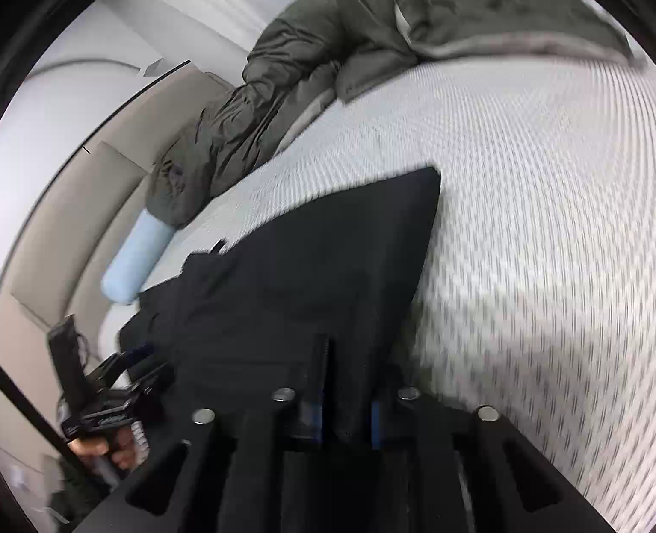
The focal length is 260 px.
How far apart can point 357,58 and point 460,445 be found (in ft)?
2.474

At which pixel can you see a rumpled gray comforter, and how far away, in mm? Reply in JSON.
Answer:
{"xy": [289, 82], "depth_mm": 605}

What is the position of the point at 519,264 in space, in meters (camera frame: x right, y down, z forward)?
(0.099, -0.002, 0.110)

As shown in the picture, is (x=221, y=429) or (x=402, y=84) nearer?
(x=221, y=429)

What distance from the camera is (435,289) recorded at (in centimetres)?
13.4

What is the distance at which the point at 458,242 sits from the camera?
142mm

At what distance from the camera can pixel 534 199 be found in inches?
4.83

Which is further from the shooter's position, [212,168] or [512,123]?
[212,168]

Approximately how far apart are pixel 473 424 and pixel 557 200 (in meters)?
0.141

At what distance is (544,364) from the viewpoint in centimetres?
7.7

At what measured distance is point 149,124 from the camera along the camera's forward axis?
3.815 ft

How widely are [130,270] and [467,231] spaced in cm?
91.9

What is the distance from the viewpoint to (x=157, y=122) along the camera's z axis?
47.25 inches

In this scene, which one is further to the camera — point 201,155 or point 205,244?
point 201,155

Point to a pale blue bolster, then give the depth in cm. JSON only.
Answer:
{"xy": [135, 257], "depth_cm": 71.3}

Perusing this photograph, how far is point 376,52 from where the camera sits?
0.484m

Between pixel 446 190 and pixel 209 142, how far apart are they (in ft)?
2.159

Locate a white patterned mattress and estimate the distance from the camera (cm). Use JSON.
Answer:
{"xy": [545, 240], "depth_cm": 10.6}

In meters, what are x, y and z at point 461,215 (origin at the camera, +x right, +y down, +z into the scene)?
(0.086, -0.034, 0.152)

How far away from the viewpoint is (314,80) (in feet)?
1.949
